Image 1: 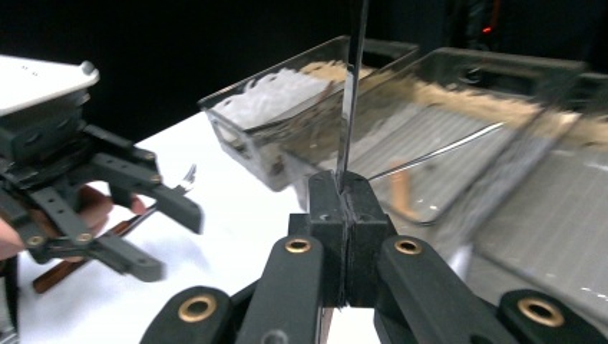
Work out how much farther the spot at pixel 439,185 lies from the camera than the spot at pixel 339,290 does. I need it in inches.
by 9.0 in
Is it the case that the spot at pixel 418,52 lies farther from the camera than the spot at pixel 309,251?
Yes
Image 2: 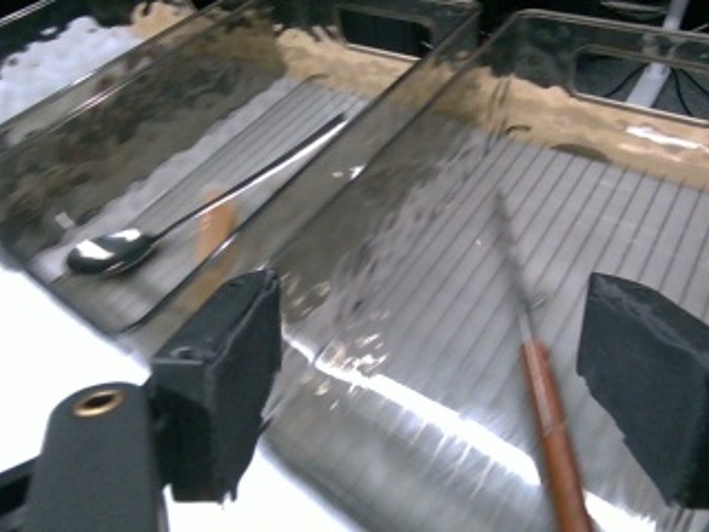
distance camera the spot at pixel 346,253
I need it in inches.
Looks like 8.5 in.
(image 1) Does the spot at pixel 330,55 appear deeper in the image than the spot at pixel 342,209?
Yes
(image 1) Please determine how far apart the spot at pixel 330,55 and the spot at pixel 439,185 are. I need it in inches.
The distance is about 12.0 in.
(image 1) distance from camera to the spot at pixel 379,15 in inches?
Approximately 54.9 in.
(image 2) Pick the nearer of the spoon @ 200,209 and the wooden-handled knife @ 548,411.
Going with the wooden-handled knife.
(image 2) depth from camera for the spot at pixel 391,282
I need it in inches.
It's about 9.9 in away.
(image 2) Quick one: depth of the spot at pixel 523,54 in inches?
That's 10.9 in.
